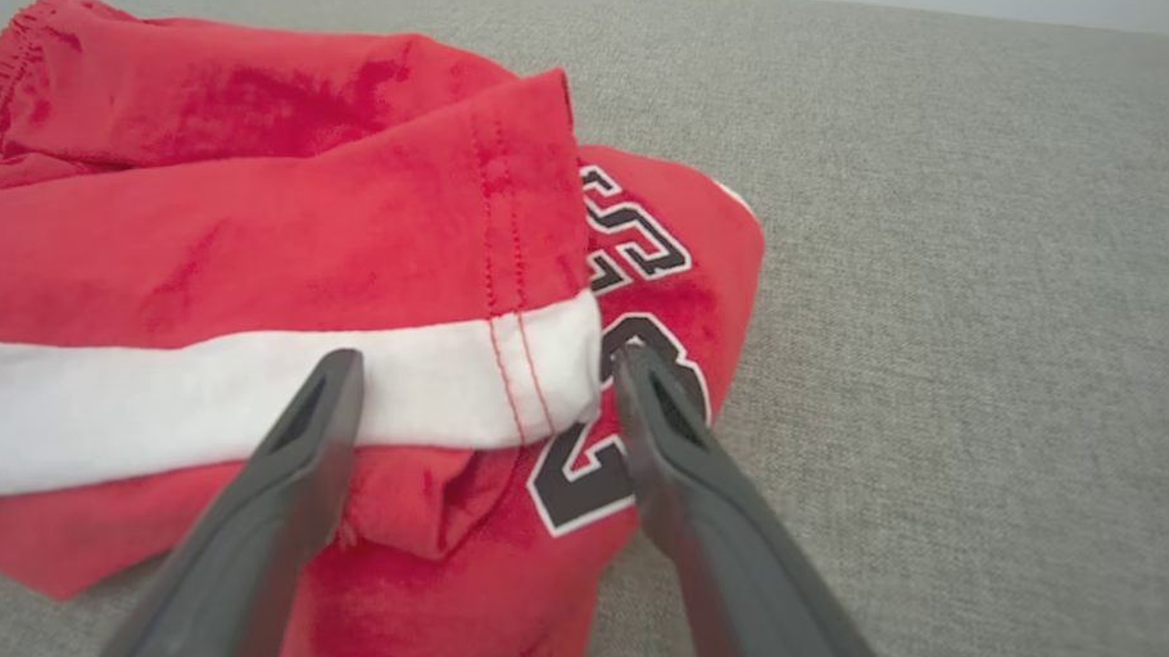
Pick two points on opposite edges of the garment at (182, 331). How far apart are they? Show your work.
Real size ≈ 14.2 cm
Edge pixels: (66, 596), (314, 35)
Size in the image = √((314 − 66)² + (596 − 35)²) = 613 px
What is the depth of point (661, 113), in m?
0.217
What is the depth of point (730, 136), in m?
0.206
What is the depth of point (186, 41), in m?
0.167
